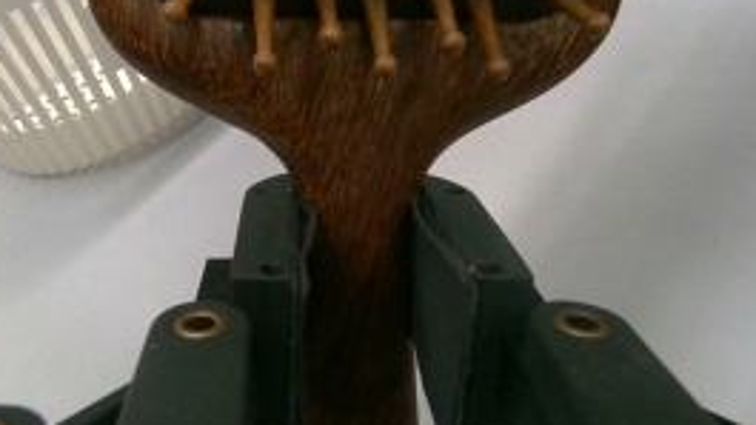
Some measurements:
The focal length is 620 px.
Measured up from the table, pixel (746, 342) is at 0.000 metres.
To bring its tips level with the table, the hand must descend 0.086 metres.
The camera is 0.174 metres above the table.
